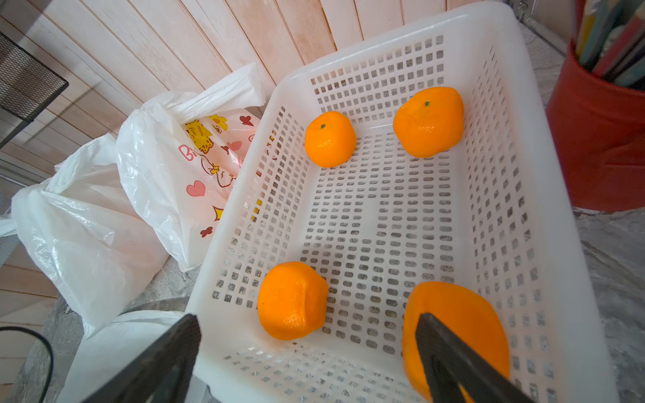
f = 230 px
Give the depth of the surface at column 270, row 69 relative to the camera.
Answer:
0.46 metres
Need depth of the surface at column 77, row 44 from the camera.
Answer:
0.41 metres
Camera distance of the white perforated basket @ column 366, row 53?
Answer:
0.28 metres
the depth at the surface at column 118, row 42?
Answer:
0.42 metres
distance from the white perforated basket @ column 366, row 53 to the surface at column 428, row 71?
Answer:
0.08 metres
How far into the scene is the surface at column 205, row 261, counting from the camera?
Answer:
0.23 metres
What is the depth value of the surface at column 428, row 71?
Answer:
0.27 metres
